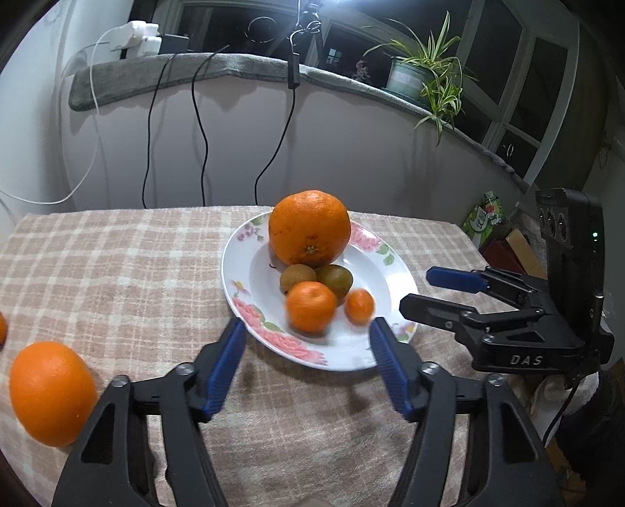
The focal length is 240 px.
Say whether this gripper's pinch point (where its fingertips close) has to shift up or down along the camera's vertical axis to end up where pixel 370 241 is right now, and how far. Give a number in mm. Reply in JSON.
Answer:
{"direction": "up", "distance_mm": 54}

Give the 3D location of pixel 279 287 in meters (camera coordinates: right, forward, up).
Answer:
(-0.026, 0.214, -0.025)

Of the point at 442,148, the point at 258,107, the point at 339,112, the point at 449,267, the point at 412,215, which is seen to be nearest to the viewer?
the point at 449,267

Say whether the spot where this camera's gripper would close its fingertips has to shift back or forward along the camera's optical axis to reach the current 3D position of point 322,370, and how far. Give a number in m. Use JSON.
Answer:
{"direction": "forward", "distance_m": 0.040}

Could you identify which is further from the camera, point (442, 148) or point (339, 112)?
point (442, 148)

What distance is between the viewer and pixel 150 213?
23.7 cm

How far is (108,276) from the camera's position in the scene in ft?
0.545

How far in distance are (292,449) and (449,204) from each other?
791mm

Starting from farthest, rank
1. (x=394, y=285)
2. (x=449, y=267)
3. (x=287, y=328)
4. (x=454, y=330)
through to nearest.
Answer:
1. (x=449, y=267)
2. (x=394, y=285)
3. (x=287, y=328)
4. (x=454, y=330)

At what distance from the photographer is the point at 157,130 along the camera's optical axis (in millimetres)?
317

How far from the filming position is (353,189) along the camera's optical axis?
54.3cm

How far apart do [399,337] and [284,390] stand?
0.313 feet

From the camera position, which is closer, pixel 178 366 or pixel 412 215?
pixel 178 366

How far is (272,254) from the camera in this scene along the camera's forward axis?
23.0 cm

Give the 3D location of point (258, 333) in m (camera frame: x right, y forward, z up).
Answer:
(-0.031, 0.145, -0.046)

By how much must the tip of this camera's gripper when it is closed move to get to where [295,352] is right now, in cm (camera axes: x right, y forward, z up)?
(-0.8, 1.4, -2.4)

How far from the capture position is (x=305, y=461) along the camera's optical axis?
0.114 m

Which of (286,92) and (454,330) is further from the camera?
(286,92)

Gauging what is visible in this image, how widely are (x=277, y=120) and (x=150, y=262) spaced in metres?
0.329

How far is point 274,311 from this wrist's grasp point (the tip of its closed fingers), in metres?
0.062

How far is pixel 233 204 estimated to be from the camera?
1.579ft

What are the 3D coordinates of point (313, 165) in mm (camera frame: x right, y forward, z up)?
(11, 471, 196)

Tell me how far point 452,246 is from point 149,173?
0.585 meters

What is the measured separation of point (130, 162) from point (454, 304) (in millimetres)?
520

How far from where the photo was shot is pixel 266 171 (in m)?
0.452

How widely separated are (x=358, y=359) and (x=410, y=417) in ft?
0.299

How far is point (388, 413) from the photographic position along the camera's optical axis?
0.149m
